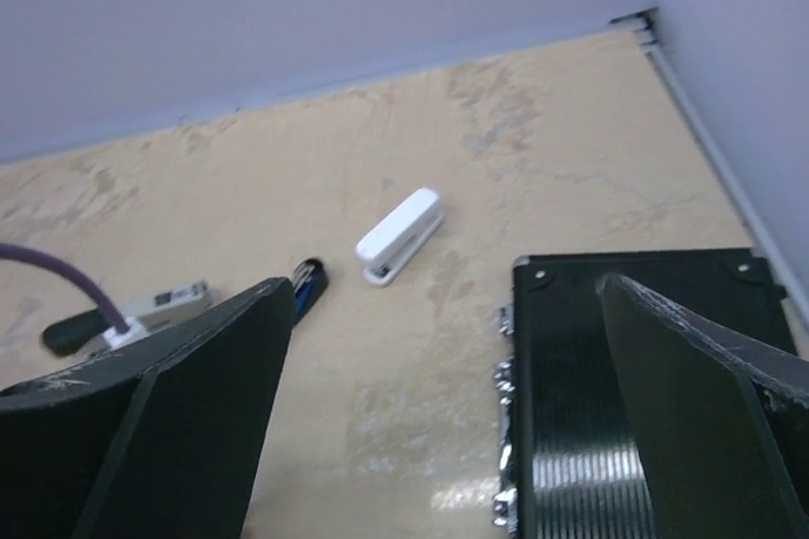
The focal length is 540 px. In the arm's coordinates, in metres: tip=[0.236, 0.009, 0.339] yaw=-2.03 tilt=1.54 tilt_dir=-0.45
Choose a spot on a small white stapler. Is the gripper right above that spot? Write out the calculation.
Small white stapler: pixel (392, 242)
Spot straight below the gripper: (516, 495)
Error right in the image ~ -0.102 m
Error up in the image ~ 0.220 m
Image right, in the arm's axes = (cos(yaw), sin(yaw)) = (cos(-2.03), sin(-2.03)) = (-0.443, -0.896)
Image up, in the arm's axes = (-sin(yaw), cos(yaw)) = (0.896, -0.443)
Move = error right * image right + error up * image up = -0.102 * (-0.443, -0.896) + 0.220 * (0.896, -0.443) = (0.242, -0.006) m
Target = tip + move = (0.236, 0.009) + (0.242, -0.006) = (0.478, 0.003) m
Distance to move = sqrt(0.242**2 + (-0.006)**2) = 0.242 m
Lined up (within 0.02 m)? 0.242 >= 0.02, so no
